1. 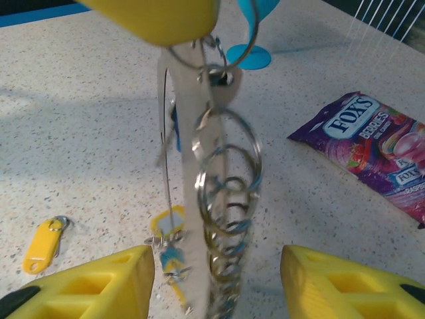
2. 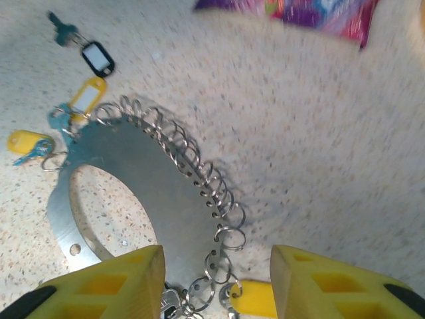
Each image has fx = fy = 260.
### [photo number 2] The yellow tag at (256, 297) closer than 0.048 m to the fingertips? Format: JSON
{"estimate": false}

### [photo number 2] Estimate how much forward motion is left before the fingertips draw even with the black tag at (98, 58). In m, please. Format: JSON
{"estimate_m": 0.208}

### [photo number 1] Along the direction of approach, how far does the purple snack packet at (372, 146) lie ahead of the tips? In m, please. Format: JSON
{"estimate_m": 0.195}

